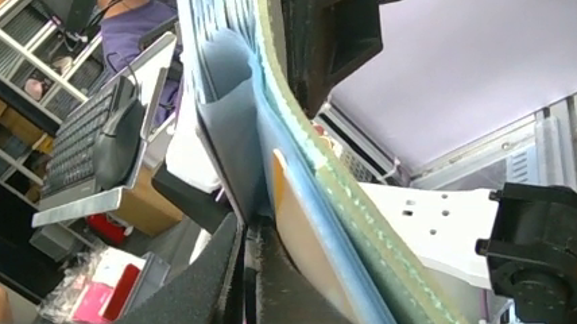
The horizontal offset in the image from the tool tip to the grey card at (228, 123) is 3 mm to the left.
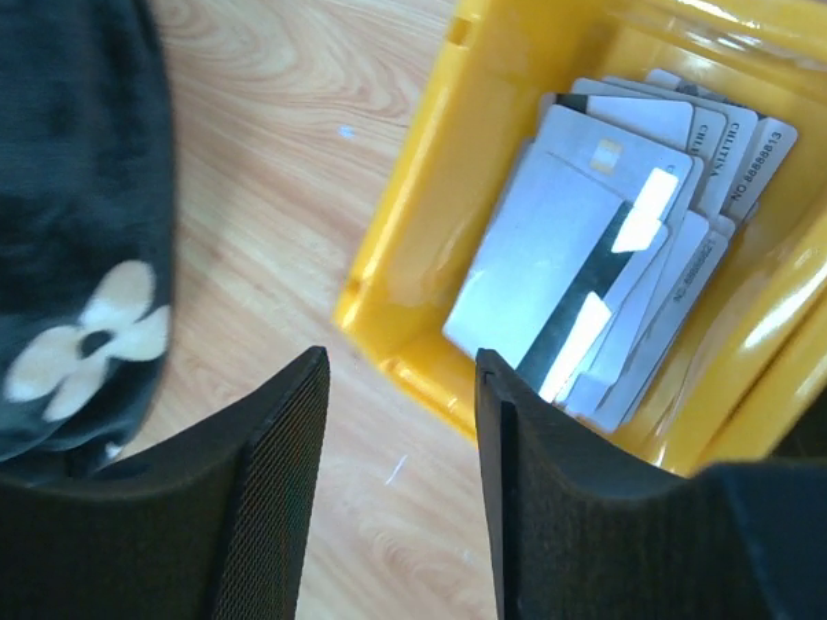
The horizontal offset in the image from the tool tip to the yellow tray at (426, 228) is 6 mm to the right.
